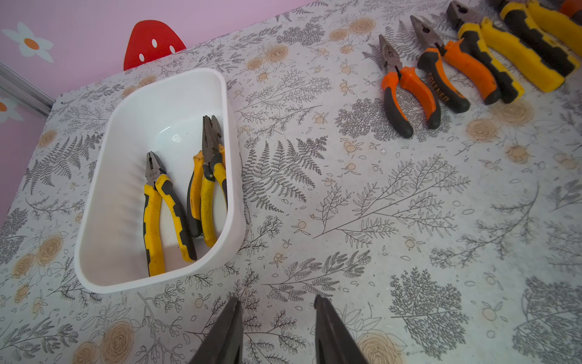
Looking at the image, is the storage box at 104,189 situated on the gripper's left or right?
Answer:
left
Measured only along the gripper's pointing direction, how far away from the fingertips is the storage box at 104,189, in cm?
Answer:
14.4 centimetres
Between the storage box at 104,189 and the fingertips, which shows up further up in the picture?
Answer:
the storage box at 104,189
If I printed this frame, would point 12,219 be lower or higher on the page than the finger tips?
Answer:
higher
